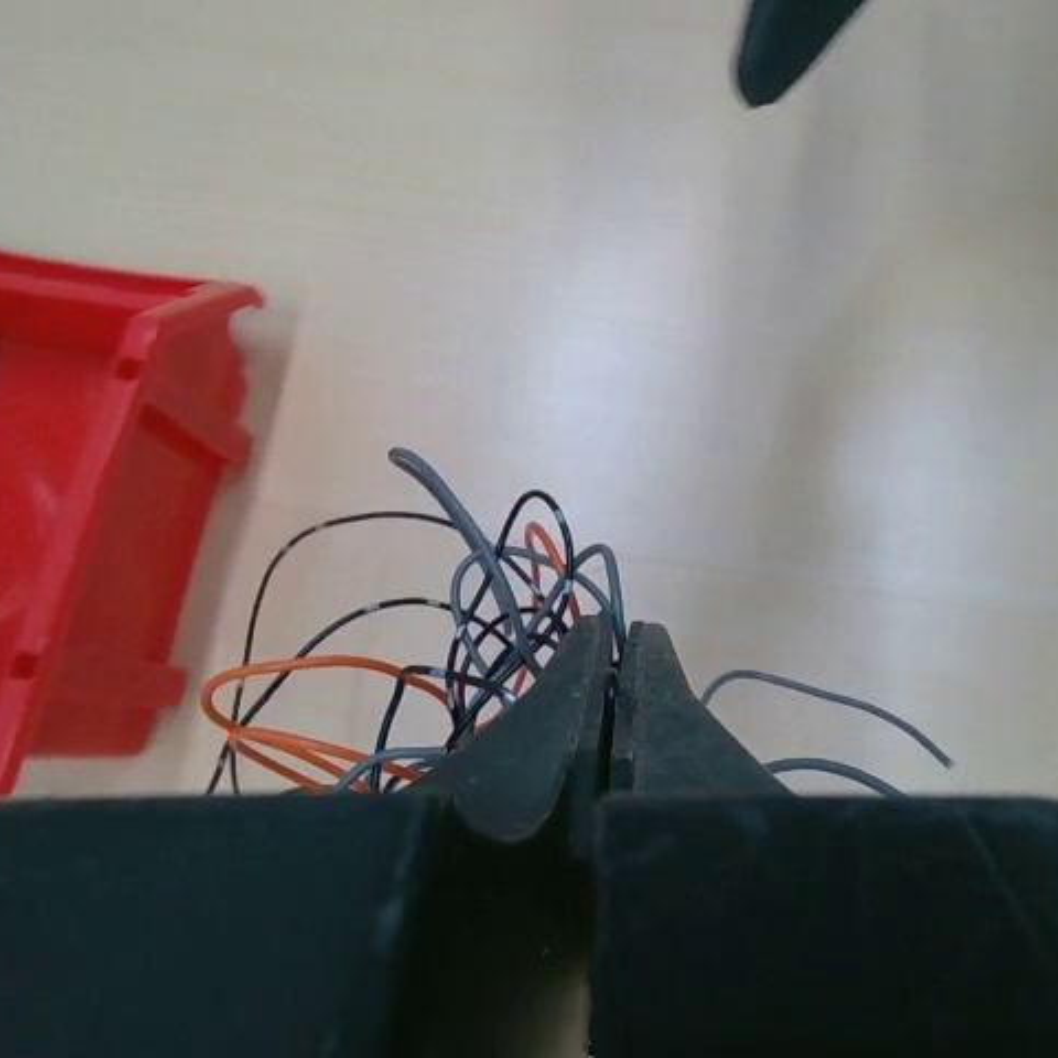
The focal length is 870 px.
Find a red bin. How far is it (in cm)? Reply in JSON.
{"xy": [100, 541], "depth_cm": 25.3}
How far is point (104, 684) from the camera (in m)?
0.262
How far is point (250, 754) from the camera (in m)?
0.302
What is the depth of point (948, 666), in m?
0.315
